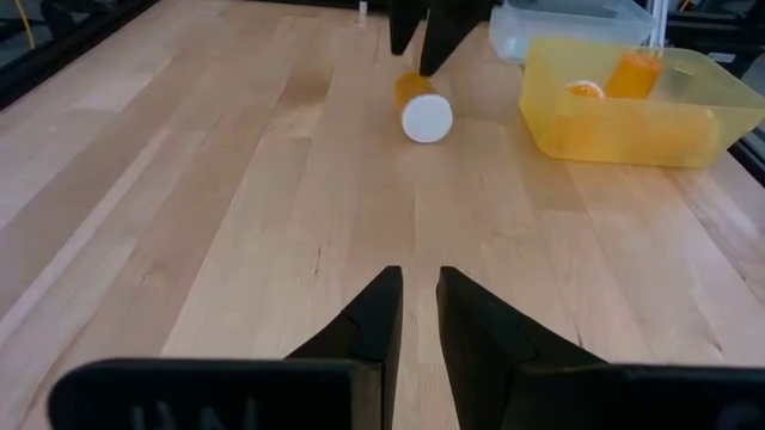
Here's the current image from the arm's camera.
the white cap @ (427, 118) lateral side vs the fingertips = Right
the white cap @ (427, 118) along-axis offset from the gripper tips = 26.4 cm
